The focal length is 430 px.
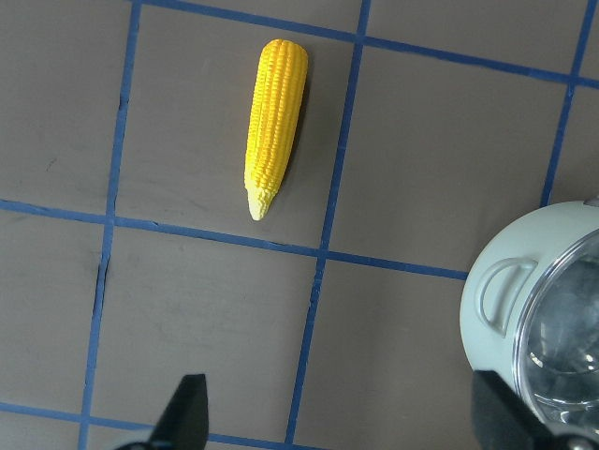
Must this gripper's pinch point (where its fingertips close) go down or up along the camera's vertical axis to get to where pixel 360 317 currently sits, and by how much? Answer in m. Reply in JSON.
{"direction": "down", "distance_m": 0.050}

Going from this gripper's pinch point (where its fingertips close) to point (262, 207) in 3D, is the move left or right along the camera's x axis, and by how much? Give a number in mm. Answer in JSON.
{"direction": "left", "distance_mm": 55}

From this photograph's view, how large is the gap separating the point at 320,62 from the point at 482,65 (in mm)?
180

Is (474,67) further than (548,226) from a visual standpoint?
Yes

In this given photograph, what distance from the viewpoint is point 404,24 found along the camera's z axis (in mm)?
472

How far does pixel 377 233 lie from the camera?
1.629 feet

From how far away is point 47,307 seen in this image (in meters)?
0.493

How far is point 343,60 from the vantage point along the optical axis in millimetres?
475

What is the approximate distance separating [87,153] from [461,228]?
1.406ft

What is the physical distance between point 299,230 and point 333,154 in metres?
0.094

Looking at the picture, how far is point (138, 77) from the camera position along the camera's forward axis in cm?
46.9

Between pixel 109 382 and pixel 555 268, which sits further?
pixel 109 382

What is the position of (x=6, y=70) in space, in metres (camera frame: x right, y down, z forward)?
(-0.320, -0.165, 0.463)

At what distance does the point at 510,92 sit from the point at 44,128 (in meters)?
0.516

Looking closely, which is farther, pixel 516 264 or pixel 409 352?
pixel 409 352

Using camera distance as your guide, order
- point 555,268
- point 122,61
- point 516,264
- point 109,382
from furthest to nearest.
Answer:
point 109,382 → point 122,61 → point 516,264 → point 555,268

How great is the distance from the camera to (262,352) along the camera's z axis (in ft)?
1.665

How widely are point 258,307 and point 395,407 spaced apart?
0.673 ft

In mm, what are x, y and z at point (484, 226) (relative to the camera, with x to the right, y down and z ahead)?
(208, 3, 499)

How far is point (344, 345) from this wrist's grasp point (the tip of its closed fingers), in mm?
361

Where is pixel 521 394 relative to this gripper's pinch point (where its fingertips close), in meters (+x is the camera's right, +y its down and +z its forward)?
(0.182, 0.092, 0.223)

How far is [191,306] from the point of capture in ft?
1.636

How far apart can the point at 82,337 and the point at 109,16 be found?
1.175ft

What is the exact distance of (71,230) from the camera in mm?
485

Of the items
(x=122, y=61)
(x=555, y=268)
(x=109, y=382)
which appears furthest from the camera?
(x=109, y=382)

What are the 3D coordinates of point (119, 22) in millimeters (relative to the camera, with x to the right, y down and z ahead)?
(-197, -215, 461)

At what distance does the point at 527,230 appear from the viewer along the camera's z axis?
1.428 feet
